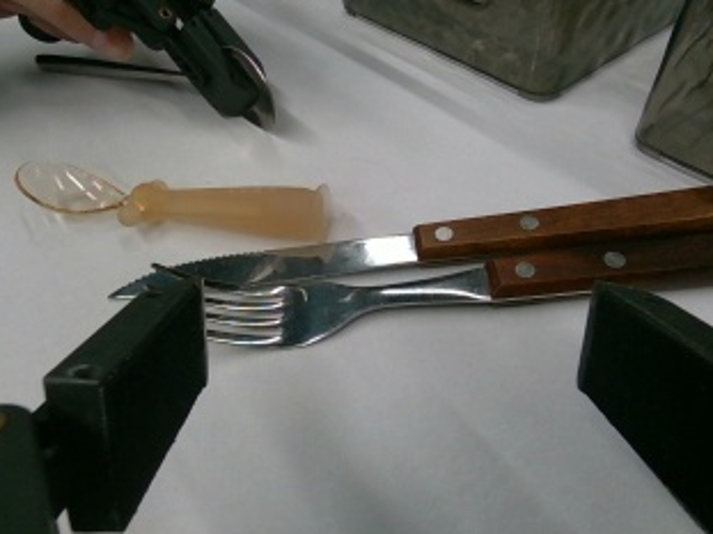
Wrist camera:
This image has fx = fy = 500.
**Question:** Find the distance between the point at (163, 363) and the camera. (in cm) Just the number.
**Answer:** 7.9

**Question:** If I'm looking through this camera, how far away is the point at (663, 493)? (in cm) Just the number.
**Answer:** 11.7

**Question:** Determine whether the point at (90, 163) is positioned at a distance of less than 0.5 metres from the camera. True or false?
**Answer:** True.

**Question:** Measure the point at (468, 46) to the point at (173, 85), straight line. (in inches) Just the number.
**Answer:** 6.0

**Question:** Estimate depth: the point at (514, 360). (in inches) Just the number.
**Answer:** 5.6

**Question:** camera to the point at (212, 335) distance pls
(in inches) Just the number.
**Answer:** 6.2

